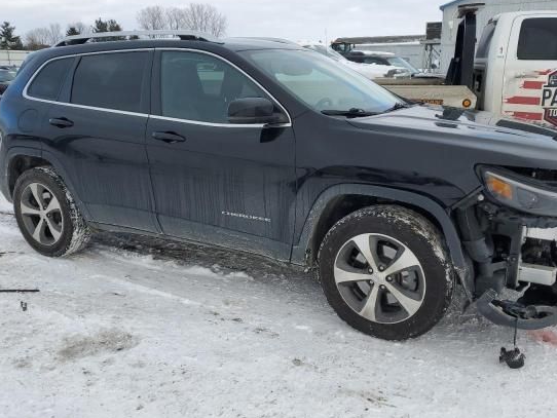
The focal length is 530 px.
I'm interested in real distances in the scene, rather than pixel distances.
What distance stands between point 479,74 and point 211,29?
5000cm

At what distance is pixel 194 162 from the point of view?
3467mm

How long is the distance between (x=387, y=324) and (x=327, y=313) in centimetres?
52

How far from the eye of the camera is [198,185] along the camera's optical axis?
3.50 metres

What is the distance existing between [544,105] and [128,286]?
600 cm

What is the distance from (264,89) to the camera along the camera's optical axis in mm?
3288

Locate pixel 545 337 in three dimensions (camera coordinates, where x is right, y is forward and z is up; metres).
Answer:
(1.53, 3.04, -0.74)

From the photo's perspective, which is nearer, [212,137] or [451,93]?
[212,137]

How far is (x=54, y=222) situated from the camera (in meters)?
4.36

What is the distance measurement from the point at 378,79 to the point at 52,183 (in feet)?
18.5

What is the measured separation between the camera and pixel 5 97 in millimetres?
4522

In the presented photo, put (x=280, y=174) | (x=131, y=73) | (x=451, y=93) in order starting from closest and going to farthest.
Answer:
(x=280, y=174)
(x=131, y=73)
(x=451, y=93)

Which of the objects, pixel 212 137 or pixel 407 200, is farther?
pixel 212 137

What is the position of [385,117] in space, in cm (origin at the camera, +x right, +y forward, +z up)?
(66, 328, 56)

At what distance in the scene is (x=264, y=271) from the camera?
4.10 m

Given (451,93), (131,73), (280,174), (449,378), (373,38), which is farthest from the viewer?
(373,38)

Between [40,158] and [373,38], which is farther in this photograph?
[373,38]

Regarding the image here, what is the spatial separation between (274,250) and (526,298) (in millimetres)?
1484

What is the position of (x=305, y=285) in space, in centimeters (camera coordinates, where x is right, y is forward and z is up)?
(20, 388, -55)

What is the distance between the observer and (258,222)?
3345 millimetres

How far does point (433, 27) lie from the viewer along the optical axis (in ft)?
97.8

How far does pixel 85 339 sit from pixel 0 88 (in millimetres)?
21437

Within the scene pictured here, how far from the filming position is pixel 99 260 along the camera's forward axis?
173 inches
